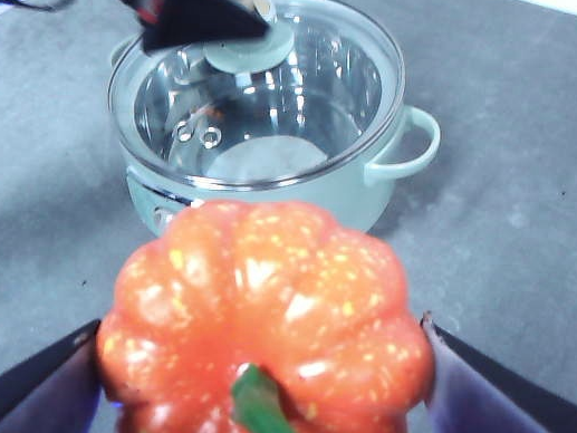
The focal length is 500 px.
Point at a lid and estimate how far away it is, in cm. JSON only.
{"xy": [269, 112], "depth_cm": 53.9}
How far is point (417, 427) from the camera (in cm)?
37.6
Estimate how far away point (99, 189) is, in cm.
54.4
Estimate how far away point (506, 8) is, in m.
0.661
